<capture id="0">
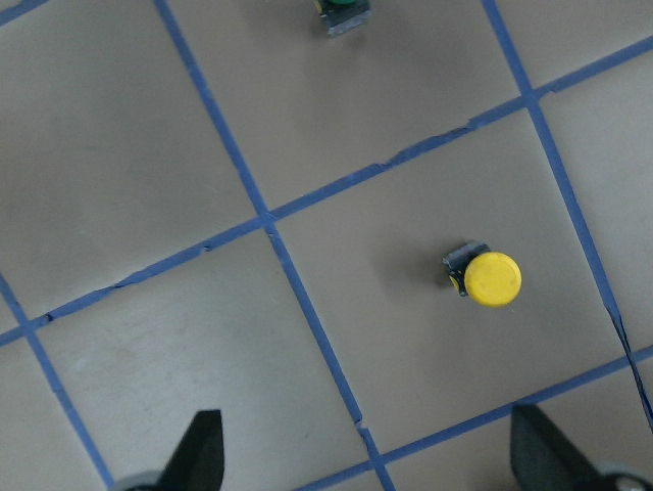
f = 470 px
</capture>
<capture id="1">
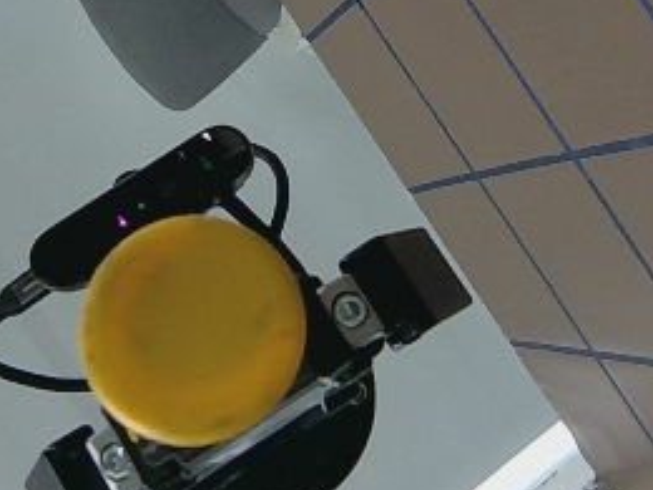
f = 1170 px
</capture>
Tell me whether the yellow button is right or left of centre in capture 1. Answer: Left.
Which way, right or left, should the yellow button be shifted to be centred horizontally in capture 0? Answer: Left.
